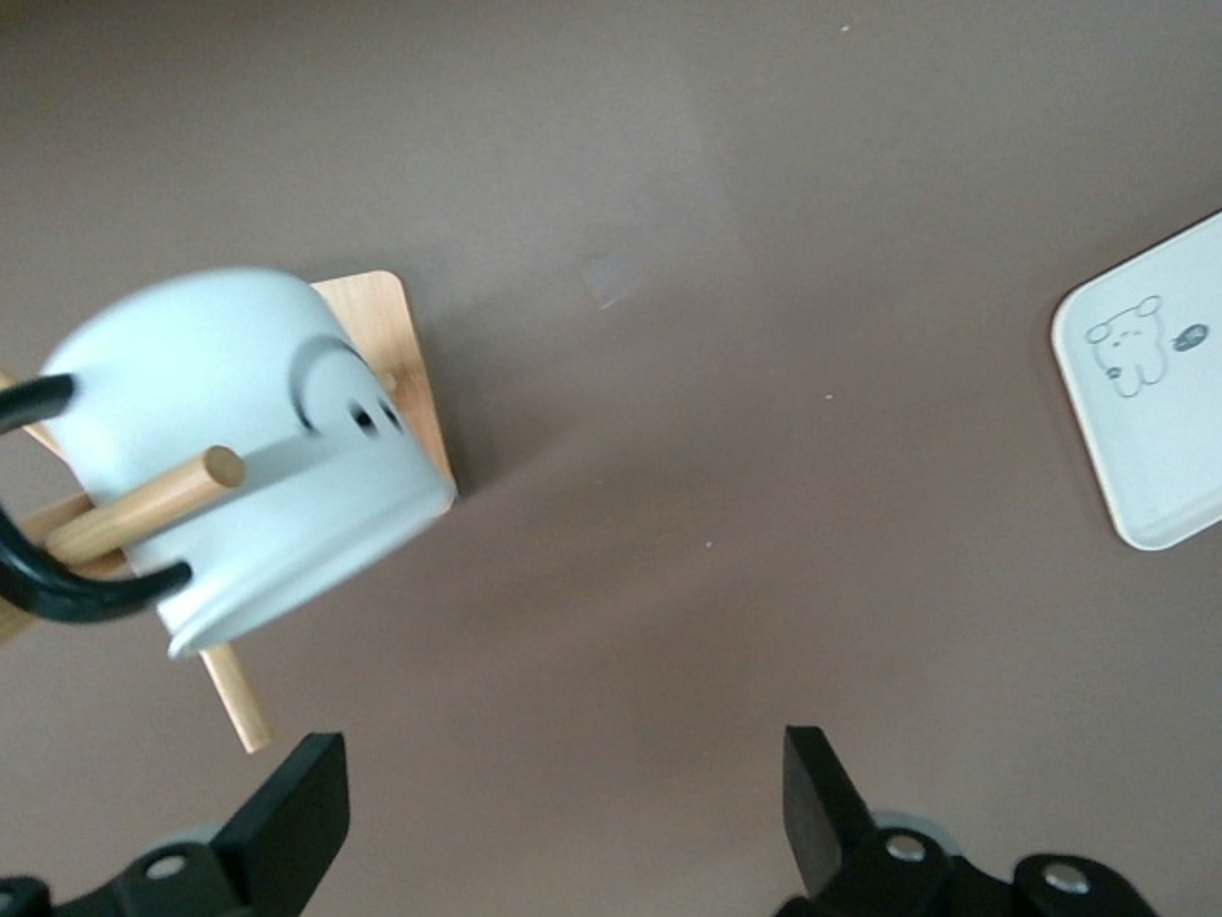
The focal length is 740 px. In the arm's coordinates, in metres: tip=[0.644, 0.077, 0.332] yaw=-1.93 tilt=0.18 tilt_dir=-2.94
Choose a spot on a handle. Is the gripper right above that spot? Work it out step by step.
Handle: at (35, 581)
Going straight down, the gripper lands at: (550, 439)
Error right in the image ≈ -0.119 m
Error up in the image ≈ 0.038 m, after correcting for the viewing angle (in raw pixels, the point is below the landing spot)
Image right, in the arm's axes = (cos(yaw), sin(yaw)) = (cos(-1.93), sin(-1.93)) = (-0.352, -0.936)
Image up, in the arm's axes = (-sin(yaw), cos(yaw)) = (0.936, -0.352)
Move = error right · image right + error up · image up = -0.119 · (-0.352, -0.936) + 0.038 · (0.936, -0.352) = (0.077, 0.098) m
New position = tip + move = (0.644, 0.077) + (0.077, 0.098) = (0.721, 0.175) m
Length of the move = √(0.077² + 0.098²) = 0.125 m
Lined up (within 0.02 m)? 0.125 ≥ 0.02, so no
